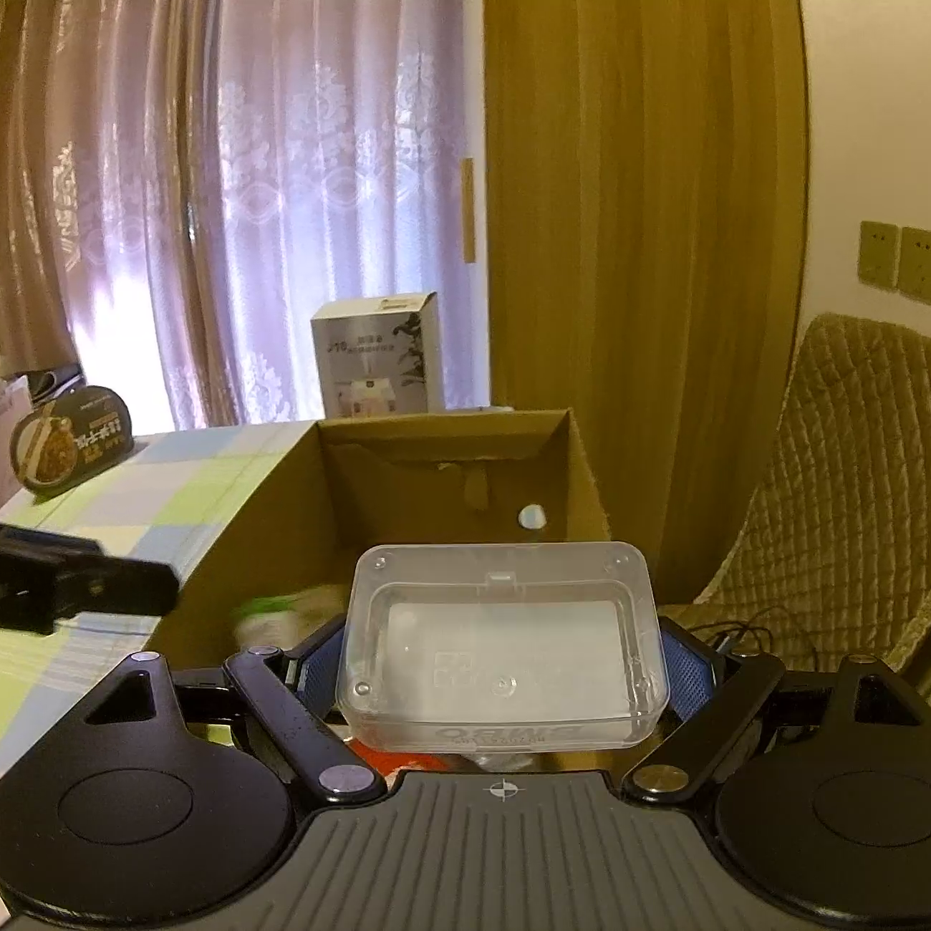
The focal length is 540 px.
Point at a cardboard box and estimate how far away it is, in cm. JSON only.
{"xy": [379, 347], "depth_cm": 58.5}
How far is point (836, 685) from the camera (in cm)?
7.4
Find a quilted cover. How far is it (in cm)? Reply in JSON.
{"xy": [876, 531], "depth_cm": 52.2}
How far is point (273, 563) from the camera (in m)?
0.336
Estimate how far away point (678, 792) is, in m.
0.054
